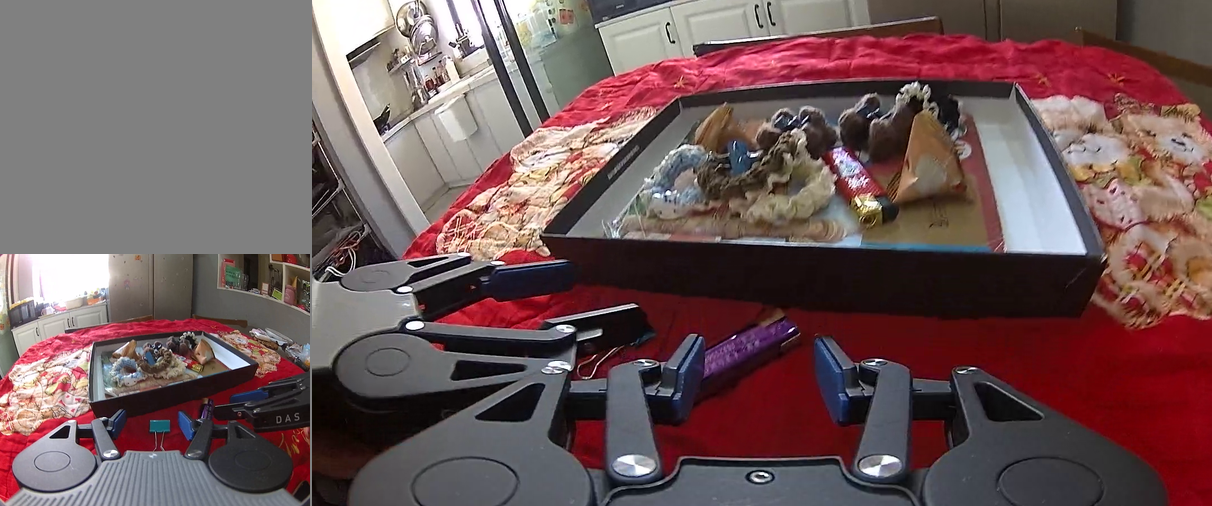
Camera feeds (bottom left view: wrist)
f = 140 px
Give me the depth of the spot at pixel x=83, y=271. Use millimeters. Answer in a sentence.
From the lens, the spot at pixel x=83, y=271 is about 1466 millimeters away.
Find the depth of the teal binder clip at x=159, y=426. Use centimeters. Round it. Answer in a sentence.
From the lens, the teal binder clip at x=159, y=426 is about 18 centimeters away.
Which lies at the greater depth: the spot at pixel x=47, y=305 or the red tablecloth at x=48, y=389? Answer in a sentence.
Out of the spot at pixel x=47, y=305 and the red tablecloth at x=48, y=389, the one further from the camera is the spot at pixel x=47, y=305.
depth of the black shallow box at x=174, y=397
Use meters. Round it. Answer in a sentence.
Along the camera's viewing axis, the black shallow box at x=174, y=397 is 0.20 meters out.
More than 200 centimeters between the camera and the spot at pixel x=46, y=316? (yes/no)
No
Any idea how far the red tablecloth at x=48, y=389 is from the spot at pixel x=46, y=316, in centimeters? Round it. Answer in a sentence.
Going straight from the red tablecloth at x=48, y=389 to the spot at pixel x=46, y=316 covers 168 centimeters.
